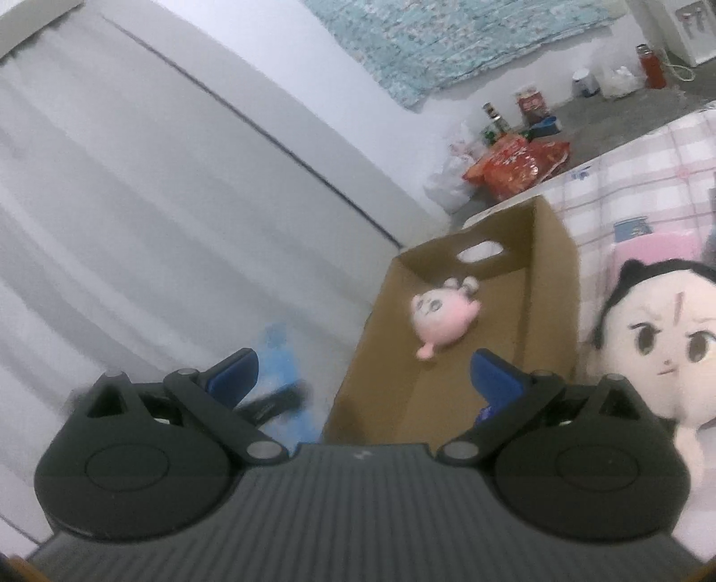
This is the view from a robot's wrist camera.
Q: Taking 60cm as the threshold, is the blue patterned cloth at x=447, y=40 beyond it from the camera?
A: yes
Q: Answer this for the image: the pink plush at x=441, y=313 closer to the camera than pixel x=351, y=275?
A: yes
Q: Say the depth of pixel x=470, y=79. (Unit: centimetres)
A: about 142.4cm
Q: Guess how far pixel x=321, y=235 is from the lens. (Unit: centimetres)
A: about 146.9cm
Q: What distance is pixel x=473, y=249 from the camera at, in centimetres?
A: about 51.0cm
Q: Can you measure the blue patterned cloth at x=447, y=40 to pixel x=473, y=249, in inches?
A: about 53.5in
